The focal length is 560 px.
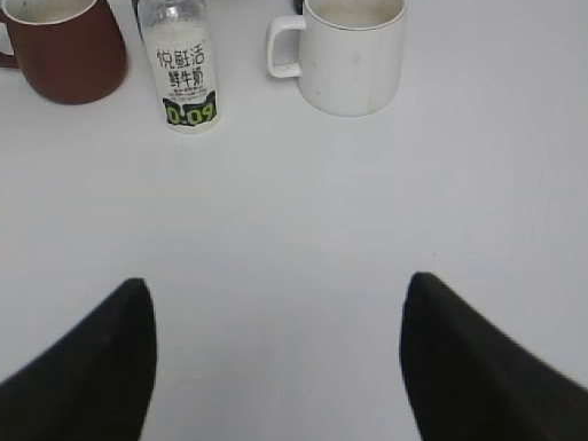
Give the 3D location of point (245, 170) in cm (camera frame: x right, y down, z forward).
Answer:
(-3.8, -4.0, 44.0)

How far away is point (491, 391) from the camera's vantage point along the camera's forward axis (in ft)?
0.26

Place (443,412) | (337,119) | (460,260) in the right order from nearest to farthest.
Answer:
(443,412) < (460,260) < (337,119)

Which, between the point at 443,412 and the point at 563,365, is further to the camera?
the point at 563,365

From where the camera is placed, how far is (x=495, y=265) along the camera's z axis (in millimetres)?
391

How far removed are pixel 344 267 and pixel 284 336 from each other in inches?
2.55

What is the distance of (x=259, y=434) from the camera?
32.9cm

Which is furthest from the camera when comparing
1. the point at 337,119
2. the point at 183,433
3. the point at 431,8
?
the point at 431,8

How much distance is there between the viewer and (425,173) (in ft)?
1.44

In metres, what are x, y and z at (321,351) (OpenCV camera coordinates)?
(0.017, 0.082, 0.357)

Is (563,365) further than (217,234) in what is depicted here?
No

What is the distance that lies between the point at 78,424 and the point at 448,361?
58 millimetres

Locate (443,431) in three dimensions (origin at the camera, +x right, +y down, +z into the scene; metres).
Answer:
(0.026, 0.037, 0.100)

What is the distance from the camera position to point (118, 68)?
481 mm

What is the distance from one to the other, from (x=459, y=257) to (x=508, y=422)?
0.33 meters

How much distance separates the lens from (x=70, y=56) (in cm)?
44.3

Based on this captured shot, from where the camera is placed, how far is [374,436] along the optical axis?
328 millimetres

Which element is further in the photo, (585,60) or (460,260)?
(585,60)

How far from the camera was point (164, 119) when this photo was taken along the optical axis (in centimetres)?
47.2

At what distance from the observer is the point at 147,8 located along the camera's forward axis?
1.255ft

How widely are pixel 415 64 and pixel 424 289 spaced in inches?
17.25

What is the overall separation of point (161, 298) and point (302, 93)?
0.22 m
